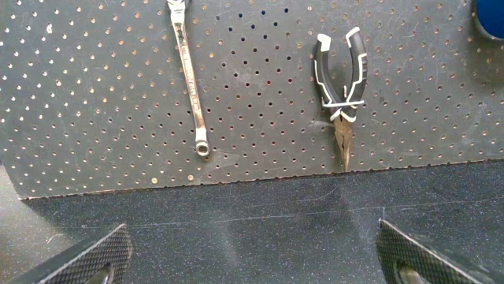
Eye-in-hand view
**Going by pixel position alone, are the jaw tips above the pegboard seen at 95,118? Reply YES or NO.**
NO.

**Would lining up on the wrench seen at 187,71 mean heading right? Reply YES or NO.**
NO.

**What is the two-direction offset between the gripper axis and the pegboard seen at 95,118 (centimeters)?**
Left by 21 centimetres, then down by 5 centimetres.

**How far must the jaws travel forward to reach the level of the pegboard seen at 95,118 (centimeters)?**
Approximately 23 centimetres.

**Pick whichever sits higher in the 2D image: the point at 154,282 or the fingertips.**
The fingertips.

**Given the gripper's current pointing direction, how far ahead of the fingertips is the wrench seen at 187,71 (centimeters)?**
Approximately 22 centimetres.

